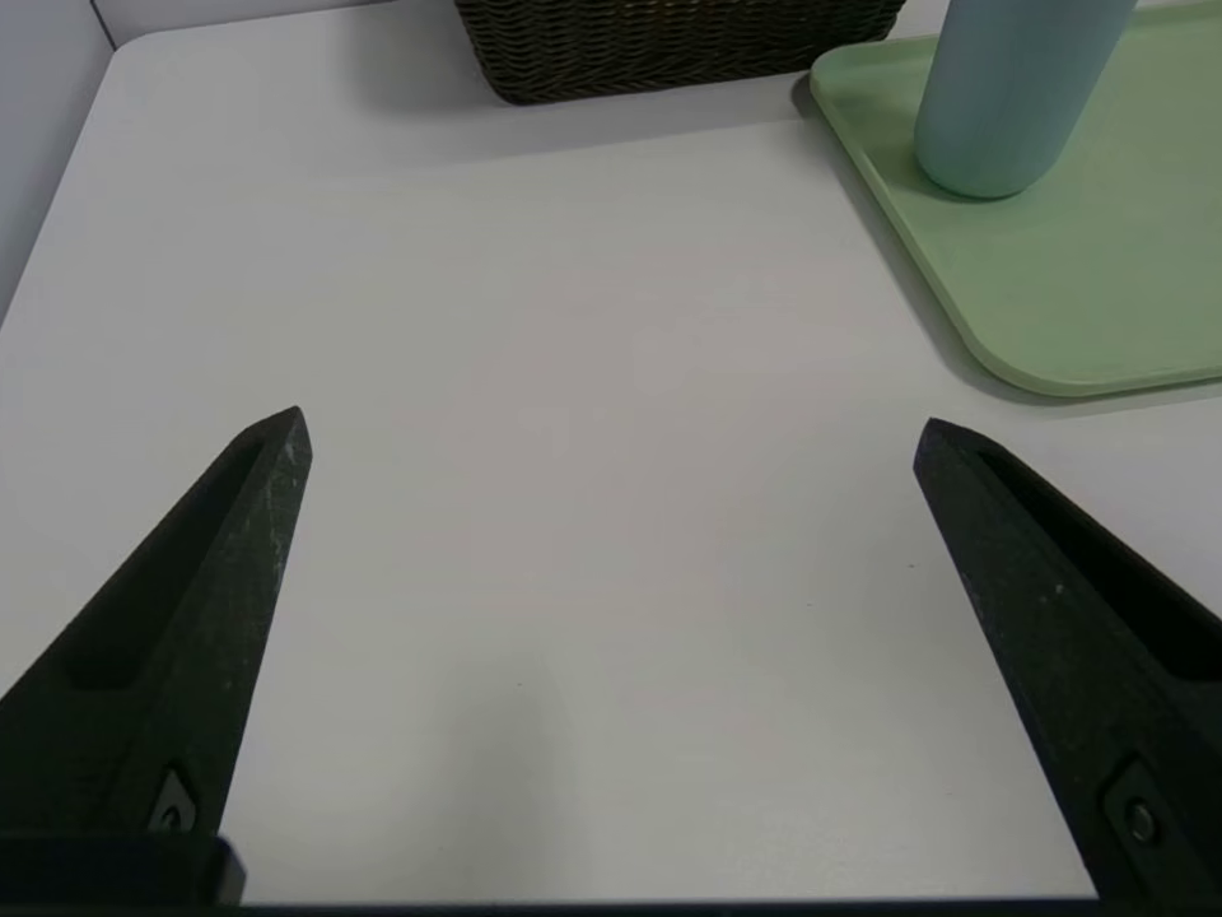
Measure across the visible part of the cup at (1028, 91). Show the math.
Real size ≈ 6.7 cm
Edge pixels: (931, 62), (1084, 109)
Size in the image = sqrt((1084 - 931)^2 + (109 - 62)^2) = 160 px
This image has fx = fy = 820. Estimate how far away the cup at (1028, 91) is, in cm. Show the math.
Depth = focal length * real size / size in the image = 820 * 6.7 / 160 = 34.3 cm
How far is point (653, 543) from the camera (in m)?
0.295
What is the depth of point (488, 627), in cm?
27.9
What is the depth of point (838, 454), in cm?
31.2
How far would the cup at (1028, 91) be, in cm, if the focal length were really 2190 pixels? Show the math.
Depth = focal length * real size / size in the image = 2190 * 6.7 / 160 = 91.7 cm
